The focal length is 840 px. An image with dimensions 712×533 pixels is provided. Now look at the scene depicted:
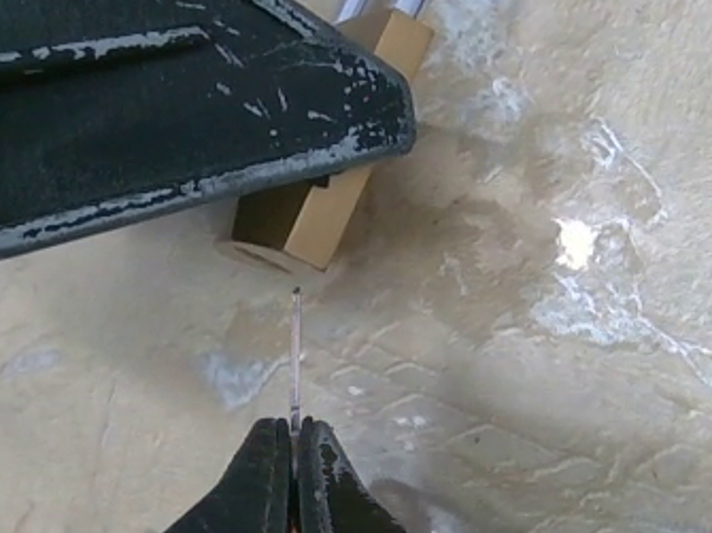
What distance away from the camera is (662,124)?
166mm

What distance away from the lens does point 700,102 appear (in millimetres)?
164

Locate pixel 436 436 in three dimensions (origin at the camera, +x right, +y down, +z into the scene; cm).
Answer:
(1.7, 3.6, 17.3)

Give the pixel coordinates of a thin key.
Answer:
(296, 359)

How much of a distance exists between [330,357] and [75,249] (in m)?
0.09

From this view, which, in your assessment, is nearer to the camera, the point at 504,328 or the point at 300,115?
the point at 300,115

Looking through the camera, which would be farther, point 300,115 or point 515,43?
point 515,43

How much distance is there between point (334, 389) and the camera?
186 millimetres

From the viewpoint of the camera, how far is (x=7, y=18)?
114 mm

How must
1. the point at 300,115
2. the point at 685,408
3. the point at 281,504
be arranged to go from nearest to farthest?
the point at 281,504 < the point at 300,115 < the point at 685,408

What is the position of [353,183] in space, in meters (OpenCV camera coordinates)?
(-0.001, -0.013, 0.140)

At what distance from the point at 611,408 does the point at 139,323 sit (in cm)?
12.0

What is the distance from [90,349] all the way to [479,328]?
0.359 ft

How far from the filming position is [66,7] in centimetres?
11.7

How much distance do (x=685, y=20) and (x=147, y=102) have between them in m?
0.11

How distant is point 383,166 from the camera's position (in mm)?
192

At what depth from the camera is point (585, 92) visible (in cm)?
17.5

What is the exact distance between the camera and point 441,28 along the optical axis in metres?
0.19
